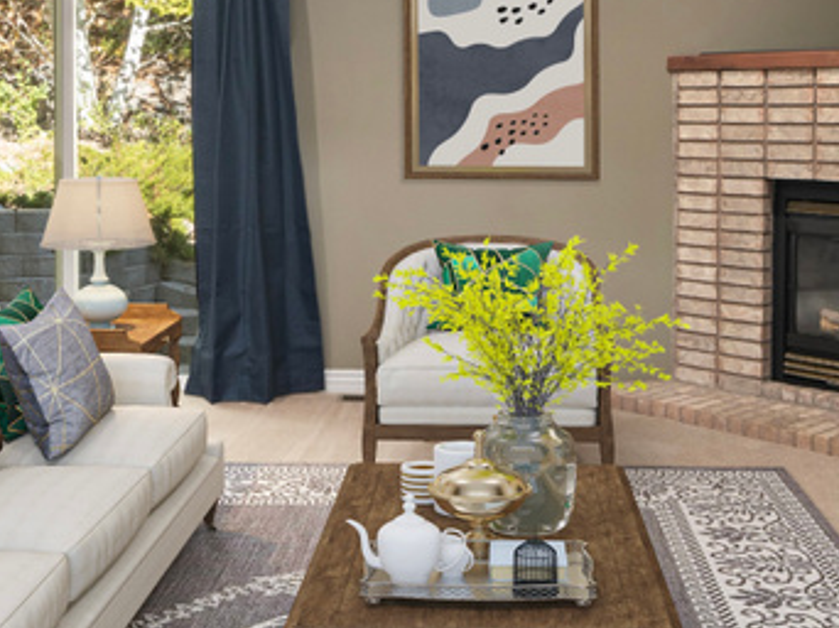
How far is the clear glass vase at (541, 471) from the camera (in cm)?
276.4
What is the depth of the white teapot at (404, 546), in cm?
235.9
